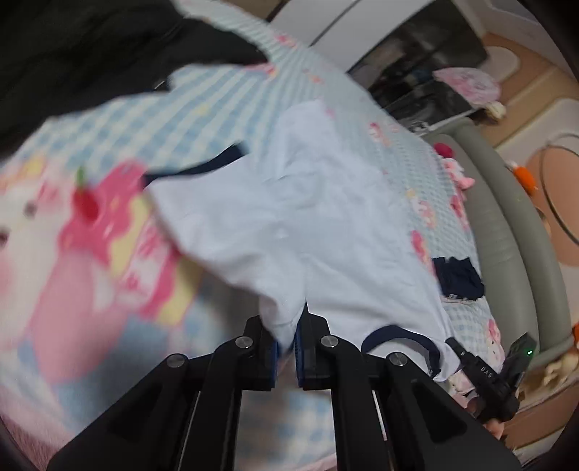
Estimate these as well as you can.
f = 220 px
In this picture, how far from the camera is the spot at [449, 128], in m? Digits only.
1.105
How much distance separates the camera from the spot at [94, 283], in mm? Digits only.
103
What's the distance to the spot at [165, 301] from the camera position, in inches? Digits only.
5.1
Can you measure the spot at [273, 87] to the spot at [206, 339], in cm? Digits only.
48.6
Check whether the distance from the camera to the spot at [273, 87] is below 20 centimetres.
No.
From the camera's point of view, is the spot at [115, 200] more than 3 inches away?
Yes.
